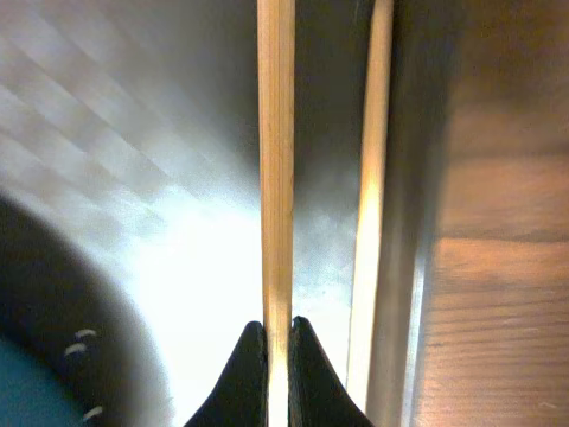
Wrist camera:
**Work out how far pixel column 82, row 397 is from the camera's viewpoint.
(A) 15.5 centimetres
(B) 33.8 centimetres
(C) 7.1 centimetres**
(A) 15.5 centimetres

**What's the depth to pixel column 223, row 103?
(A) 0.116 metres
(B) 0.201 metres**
(A) 0.116 metres

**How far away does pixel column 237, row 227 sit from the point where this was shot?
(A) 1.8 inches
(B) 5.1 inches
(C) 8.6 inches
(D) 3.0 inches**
(B) 5.1 inches

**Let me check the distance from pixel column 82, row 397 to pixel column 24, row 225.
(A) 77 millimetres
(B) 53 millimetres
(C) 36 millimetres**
(A) 77 millimetres

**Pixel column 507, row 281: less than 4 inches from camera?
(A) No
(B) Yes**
(A) No

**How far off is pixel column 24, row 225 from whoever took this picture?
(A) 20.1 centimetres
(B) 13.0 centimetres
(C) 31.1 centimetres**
(B) 13.0 centimetres

